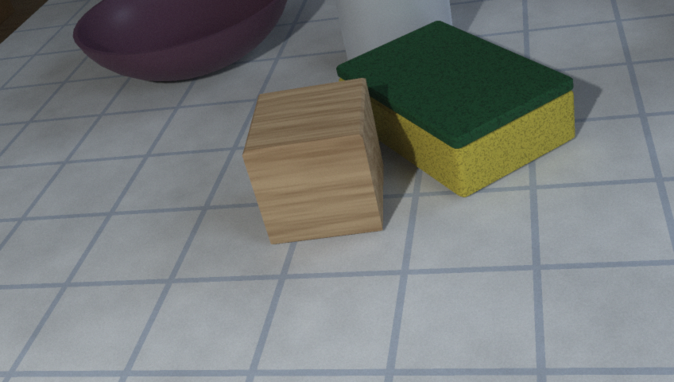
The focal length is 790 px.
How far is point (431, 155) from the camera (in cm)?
37.2
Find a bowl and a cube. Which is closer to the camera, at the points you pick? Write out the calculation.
Bowl: pixel (172, 29), depth ≈ 59.1 cm
Cube: pixel (315, 162), depth ≈ 33.8 cm
Comparison: 33.8 < 59.1
Answer: cube
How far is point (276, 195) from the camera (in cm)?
34.9
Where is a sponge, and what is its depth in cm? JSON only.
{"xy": [463, 105], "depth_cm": 36.7}
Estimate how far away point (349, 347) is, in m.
0.306
